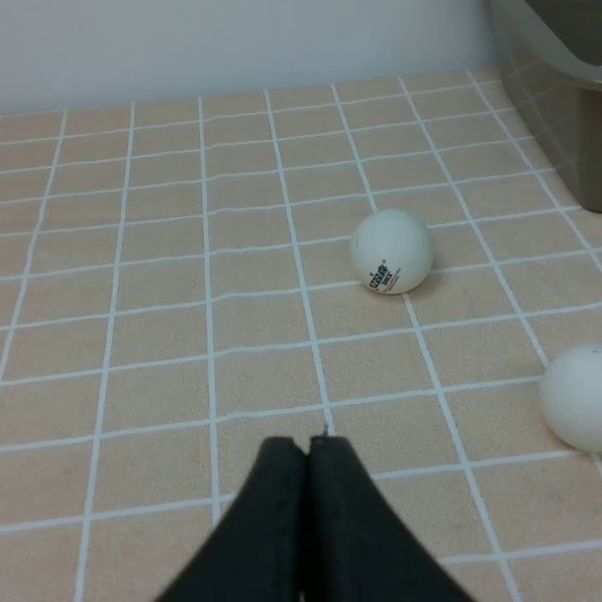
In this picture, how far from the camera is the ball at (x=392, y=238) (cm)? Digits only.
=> 35
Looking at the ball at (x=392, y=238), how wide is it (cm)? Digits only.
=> 4
